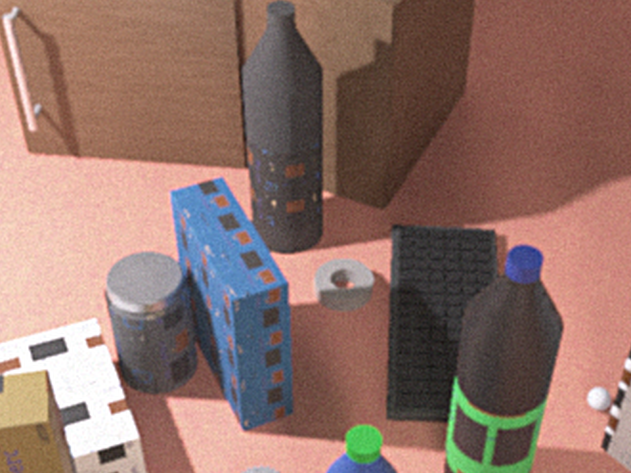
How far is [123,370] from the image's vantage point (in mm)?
1180

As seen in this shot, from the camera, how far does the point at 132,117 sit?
4.693 feet

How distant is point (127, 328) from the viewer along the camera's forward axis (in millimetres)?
1119

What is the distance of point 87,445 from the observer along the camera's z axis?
1061mm

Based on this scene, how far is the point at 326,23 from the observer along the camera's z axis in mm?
1270

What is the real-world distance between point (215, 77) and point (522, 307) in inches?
23.93

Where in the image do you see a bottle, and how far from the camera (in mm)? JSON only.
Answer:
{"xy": [501, 385], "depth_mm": 943}

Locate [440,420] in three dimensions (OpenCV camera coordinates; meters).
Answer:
(0.132, 0.195, 1.153)

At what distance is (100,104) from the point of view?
1.422 meters

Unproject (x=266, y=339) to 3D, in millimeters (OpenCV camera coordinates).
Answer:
(-47, 101, 1073)

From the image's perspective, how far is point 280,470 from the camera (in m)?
1.116

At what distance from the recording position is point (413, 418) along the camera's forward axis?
1.154 m
